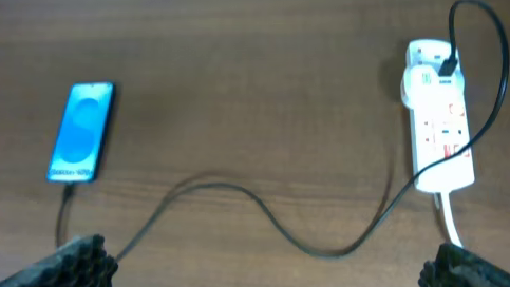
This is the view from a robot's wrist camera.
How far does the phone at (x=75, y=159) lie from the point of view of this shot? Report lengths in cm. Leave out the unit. 49.2
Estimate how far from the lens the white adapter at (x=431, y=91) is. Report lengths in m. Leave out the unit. 0.413
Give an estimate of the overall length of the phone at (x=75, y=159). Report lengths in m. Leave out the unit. 0.158
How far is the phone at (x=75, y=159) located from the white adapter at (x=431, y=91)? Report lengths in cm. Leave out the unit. 49.1
